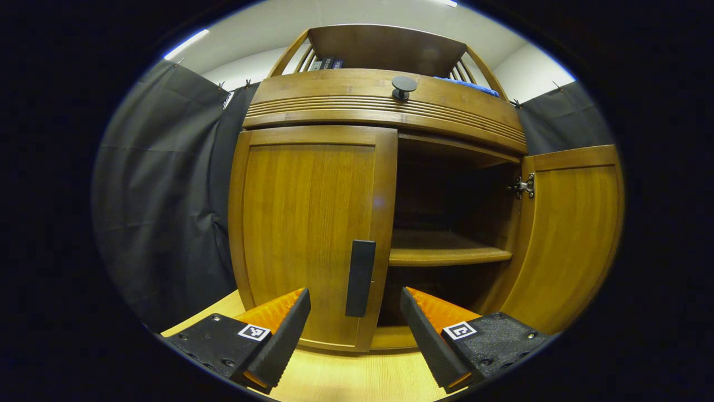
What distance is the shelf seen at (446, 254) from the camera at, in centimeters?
27.3
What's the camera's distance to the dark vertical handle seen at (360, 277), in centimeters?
21.7
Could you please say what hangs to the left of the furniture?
A dark fabric curtain hangs to the left of the furniture.
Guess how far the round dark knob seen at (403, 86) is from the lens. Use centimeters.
19.4
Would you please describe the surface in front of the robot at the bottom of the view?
It is a light-coloured surface that looks like pale wood.
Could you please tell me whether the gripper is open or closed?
It is open.
